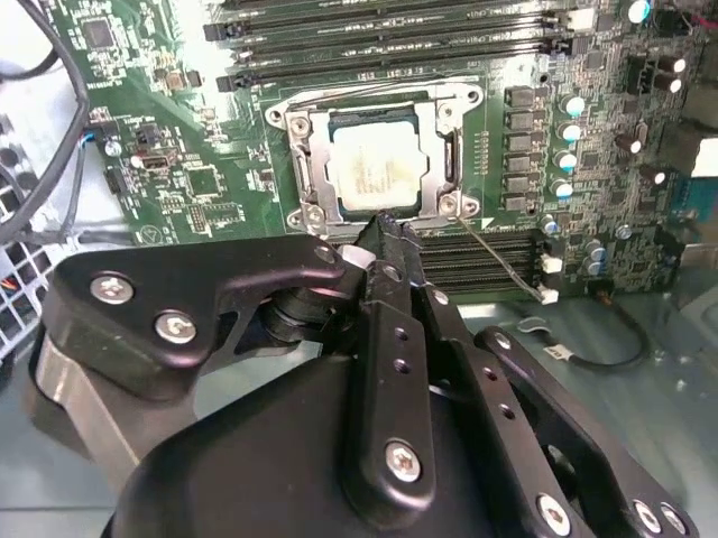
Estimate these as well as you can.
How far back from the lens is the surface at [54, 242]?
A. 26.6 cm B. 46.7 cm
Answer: A
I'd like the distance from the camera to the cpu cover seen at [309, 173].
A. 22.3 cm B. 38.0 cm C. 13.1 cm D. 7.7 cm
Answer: A
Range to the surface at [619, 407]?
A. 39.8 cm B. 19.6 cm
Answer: B
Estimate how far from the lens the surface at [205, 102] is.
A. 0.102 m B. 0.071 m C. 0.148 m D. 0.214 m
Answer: D
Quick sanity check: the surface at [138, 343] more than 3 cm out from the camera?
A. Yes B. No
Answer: A
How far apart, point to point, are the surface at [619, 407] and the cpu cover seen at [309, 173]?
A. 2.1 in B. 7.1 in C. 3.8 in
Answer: B
